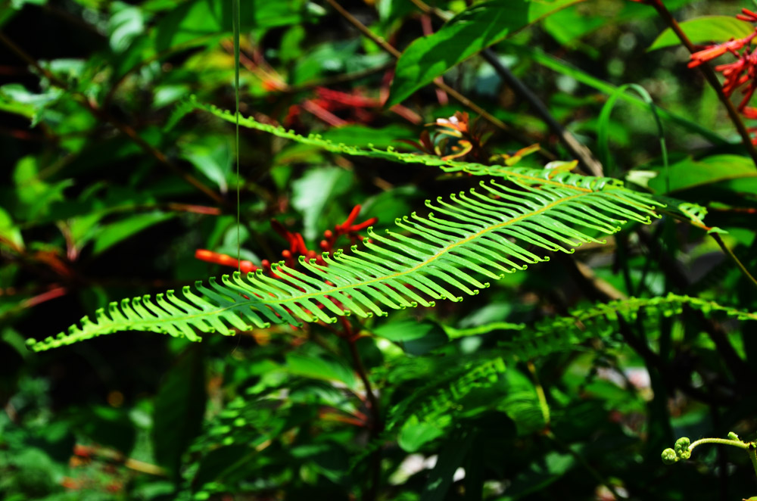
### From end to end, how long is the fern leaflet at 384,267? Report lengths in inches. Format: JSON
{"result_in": 7.8}

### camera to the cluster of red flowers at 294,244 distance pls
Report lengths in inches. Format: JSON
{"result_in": 14.6}

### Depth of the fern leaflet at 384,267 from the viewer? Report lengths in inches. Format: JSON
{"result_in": 12.5}

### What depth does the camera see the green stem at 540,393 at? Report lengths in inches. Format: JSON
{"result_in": 17.1}

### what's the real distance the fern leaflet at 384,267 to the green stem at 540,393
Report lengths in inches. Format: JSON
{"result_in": 5.8}

